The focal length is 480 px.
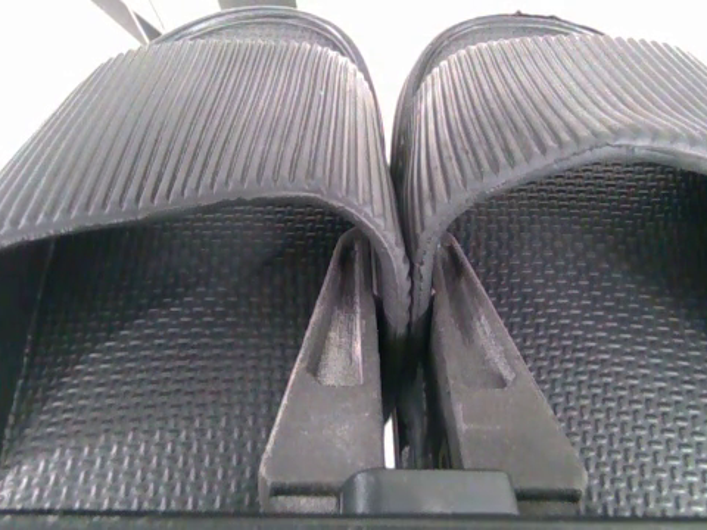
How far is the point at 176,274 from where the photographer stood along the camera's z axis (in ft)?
0.390

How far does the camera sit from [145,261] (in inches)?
4.65

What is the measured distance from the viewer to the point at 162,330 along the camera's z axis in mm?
112

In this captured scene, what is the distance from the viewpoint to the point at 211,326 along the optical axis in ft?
0.370

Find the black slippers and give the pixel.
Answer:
(186, 221)

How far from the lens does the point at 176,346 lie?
10.9cm

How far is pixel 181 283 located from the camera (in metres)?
0.118

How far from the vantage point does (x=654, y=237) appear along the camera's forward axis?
4.68 inches

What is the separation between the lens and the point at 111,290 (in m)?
0.114
